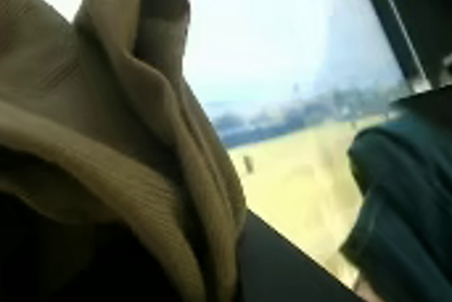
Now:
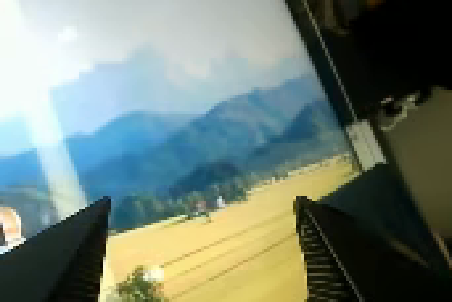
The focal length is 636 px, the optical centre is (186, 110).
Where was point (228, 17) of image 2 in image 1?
out of view
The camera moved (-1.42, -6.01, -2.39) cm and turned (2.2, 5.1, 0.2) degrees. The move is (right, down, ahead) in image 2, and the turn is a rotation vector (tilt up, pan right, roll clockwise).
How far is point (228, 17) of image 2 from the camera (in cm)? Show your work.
Same point in image 1: out of view, so can't triangulate
Estimated depth ≈ 79.0 cm
